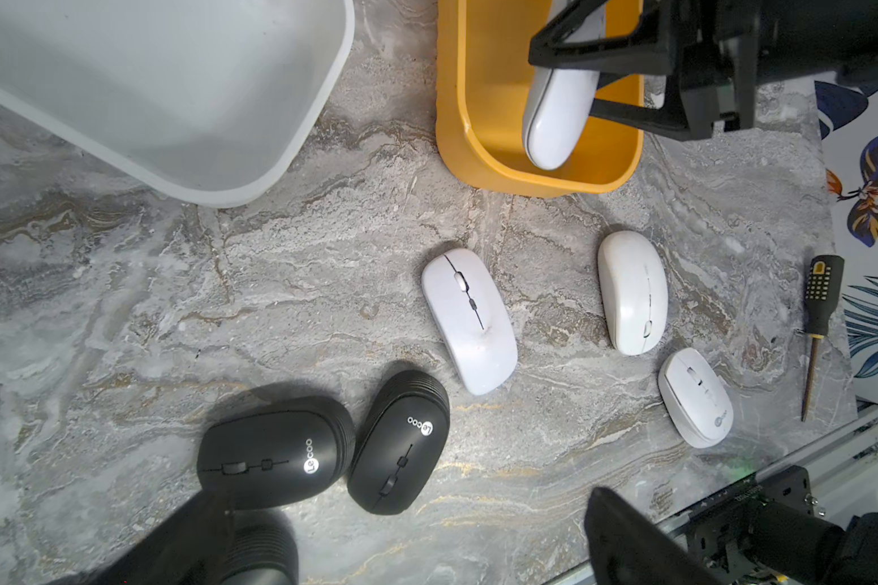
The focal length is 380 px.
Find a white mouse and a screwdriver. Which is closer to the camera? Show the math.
White mouse: pixel (467, 306), depth ≈ 28.8 cm
Screwdriver: pixel (825, 268), depth ≈ 45.8 cm
Compare the depths: 28.8 < 45.8
Closer: white mouse
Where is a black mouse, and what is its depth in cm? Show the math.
Position in the image: (403, 436)
Edges: (364, 428), (438, 459)
Size in the image = √((438 - 364)² + (459 - 428)²) = 80 px
Physical size ≈ 5.8 cm
Depth = focal length × physical size / size in the image = 380 × 5.8 / 80 = 27.6 cm
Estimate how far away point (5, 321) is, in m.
0.21
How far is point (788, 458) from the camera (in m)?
0.46
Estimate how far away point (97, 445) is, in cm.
22.8
